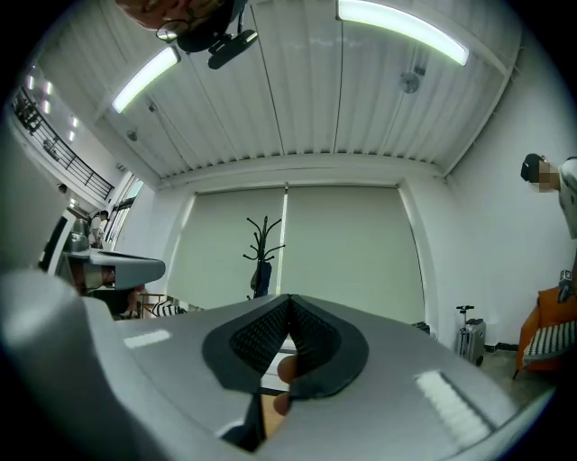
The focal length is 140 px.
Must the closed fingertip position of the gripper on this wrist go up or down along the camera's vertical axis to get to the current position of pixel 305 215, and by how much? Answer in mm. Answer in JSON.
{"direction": "up", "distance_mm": 233}

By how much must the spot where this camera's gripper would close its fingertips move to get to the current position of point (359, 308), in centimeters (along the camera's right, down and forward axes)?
(69.6, 75.1, 108.0)

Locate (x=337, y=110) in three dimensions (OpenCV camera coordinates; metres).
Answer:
(0.510, -1.325, 1.172)

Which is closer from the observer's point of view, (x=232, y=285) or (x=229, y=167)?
(x=232, y=285)

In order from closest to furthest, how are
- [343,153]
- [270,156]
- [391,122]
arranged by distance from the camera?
[391,122] < [343,153] < [270,156]

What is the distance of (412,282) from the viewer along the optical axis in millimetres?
1168

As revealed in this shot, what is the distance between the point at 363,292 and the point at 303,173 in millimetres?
1656

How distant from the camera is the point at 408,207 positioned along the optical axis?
1477 millimetres

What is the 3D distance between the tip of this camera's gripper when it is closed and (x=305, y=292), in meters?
1.39

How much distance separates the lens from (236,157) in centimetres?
187.4

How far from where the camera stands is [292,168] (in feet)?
5.88

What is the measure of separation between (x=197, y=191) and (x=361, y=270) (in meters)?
2.88

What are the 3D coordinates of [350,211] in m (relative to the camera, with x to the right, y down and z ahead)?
(0.749, -0.237, 1.644)

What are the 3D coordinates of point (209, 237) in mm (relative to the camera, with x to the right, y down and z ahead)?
(-1194, 111, 1802)

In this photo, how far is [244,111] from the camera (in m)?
1.23

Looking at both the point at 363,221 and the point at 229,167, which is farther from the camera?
the point at 229,167

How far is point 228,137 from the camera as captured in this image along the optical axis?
5.075 feet

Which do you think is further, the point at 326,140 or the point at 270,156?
the point at 270,156

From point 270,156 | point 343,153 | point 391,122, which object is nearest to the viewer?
point 391,122

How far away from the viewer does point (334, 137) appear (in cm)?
149.7

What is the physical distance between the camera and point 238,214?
1883 millimetres

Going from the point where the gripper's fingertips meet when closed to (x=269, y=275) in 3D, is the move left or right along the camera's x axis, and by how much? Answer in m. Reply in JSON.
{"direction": "left", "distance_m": 0.157}

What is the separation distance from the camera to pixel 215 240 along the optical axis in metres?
1.76

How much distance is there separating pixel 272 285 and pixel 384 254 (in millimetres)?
1312

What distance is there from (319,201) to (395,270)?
1.25 metres

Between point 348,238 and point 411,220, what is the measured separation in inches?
36.83

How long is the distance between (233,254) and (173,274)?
1.15 m
